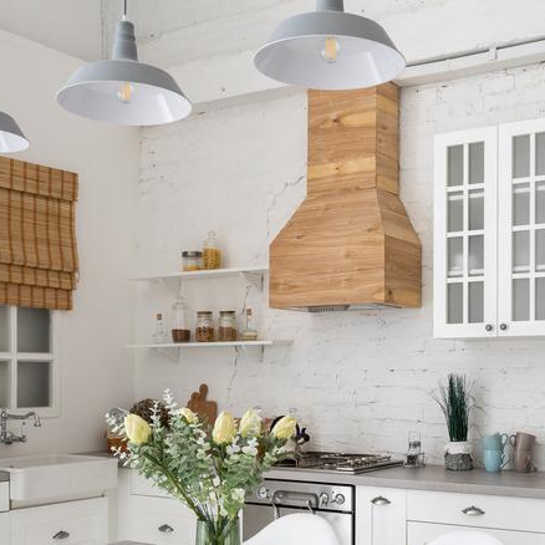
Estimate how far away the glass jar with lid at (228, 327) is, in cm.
519.9
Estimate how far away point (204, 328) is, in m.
5.223
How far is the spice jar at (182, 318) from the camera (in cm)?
539.1
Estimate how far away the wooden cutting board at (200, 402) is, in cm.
539.5
